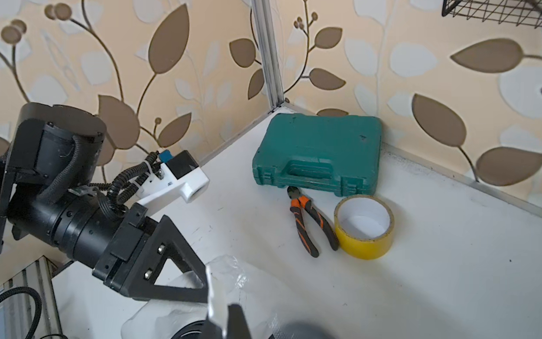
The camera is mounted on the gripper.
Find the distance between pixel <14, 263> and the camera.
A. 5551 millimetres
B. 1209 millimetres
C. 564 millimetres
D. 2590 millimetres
C.
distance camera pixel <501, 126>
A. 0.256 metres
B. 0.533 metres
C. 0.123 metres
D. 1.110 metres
B.
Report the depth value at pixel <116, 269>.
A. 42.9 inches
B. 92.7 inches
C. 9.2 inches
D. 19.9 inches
C.
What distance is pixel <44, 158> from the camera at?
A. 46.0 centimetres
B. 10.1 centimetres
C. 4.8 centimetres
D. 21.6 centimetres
D.
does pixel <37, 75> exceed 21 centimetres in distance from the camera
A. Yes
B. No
A.
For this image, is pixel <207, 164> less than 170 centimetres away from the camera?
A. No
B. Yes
B.
